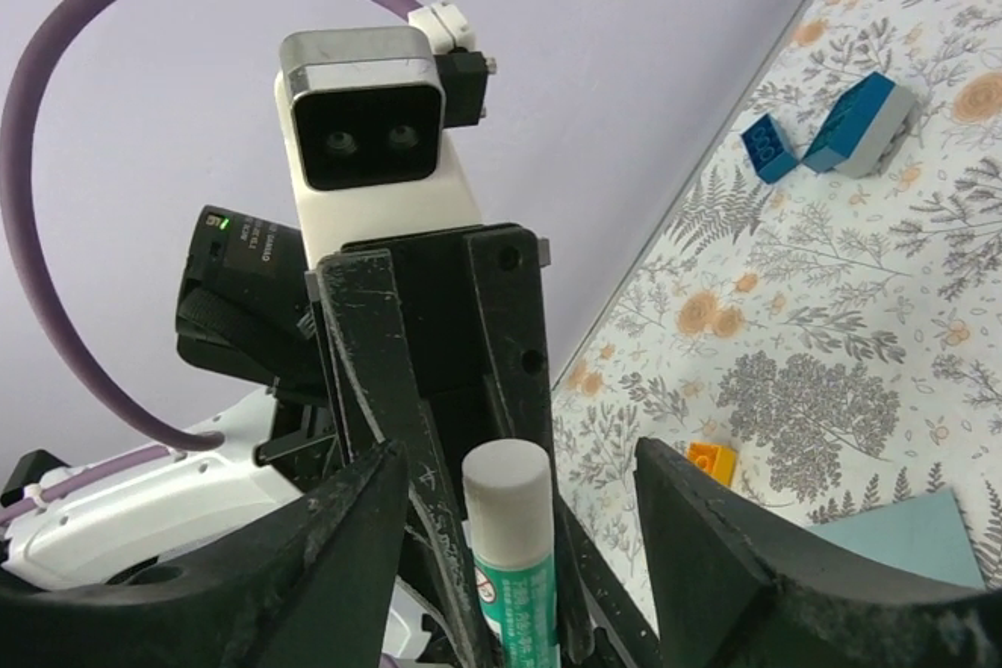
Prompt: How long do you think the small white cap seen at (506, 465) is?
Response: 3 centimetres

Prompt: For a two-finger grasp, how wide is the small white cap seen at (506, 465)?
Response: 2 centimetres

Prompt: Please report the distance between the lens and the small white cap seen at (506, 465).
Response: 14 centimetres

